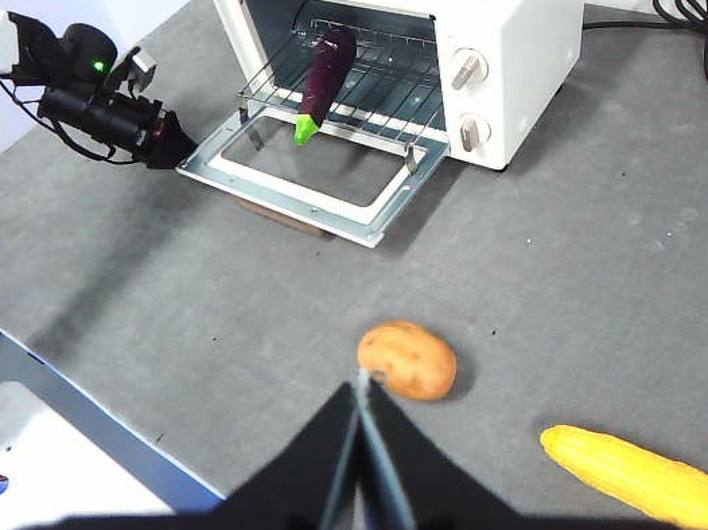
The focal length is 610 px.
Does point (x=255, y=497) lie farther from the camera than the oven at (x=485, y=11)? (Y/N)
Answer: N
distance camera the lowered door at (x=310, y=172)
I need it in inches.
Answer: 29.5 in
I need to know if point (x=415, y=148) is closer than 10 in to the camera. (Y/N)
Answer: N
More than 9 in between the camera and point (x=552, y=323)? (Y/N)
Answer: Y
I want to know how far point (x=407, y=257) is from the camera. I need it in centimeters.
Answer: 64.1 cm
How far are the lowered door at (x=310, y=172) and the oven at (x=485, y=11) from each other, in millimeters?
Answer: 298 mm
